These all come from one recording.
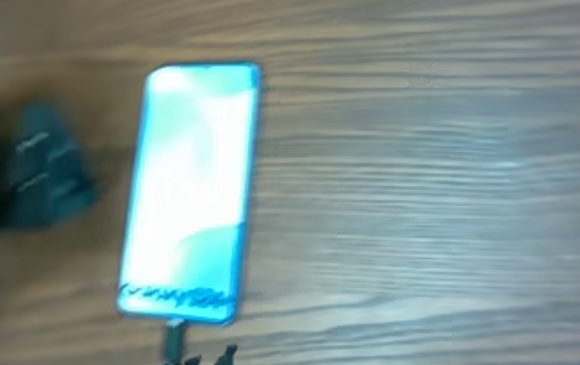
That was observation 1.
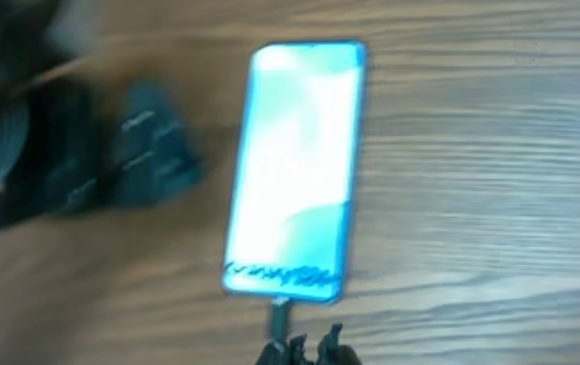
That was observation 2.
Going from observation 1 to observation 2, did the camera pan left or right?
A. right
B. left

B.

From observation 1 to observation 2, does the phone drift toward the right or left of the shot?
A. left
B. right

B.

